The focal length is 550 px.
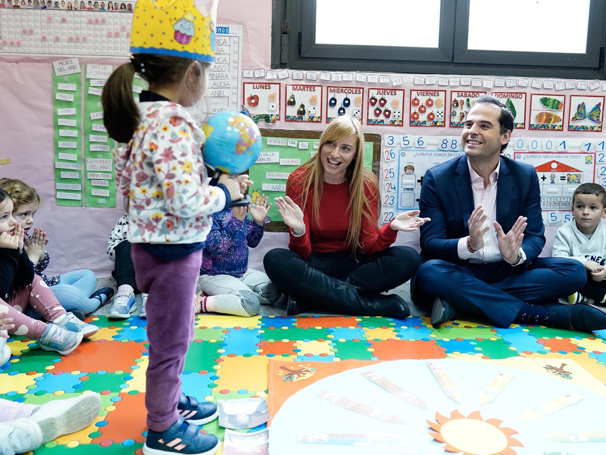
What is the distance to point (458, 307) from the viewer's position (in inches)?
103

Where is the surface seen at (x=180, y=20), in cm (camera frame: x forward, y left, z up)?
(138, 30, 52)

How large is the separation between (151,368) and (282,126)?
1989 mm

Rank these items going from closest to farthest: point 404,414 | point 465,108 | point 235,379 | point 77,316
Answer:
1. point 404,414
2. point 235,379
3. point 77,316
4. point 465,108

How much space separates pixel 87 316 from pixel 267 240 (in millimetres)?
1101

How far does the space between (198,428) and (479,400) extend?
788mm

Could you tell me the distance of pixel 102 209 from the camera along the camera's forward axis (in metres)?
3.31

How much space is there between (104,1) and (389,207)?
2.00 m

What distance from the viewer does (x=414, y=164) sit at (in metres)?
3.27

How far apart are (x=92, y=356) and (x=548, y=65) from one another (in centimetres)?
294

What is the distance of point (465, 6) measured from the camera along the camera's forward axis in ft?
10.5

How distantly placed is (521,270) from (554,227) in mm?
818

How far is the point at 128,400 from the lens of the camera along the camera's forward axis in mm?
1837

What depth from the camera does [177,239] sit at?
1.44 meters

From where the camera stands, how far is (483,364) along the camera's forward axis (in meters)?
1.80

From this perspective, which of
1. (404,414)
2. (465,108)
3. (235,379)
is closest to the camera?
(404,414)

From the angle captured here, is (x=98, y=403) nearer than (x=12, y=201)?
Yes

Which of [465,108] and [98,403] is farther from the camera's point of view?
[465,108]

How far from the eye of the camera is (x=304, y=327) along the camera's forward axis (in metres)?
2.52

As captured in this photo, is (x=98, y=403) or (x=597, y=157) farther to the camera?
(x=597, y=157)

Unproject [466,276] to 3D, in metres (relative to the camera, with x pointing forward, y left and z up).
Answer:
(2.60, -0.78, -0.23)

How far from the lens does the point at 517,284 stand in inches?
105

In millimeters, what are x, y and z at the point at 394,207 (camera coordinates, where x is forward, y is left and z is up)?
(3333, -559, 121)
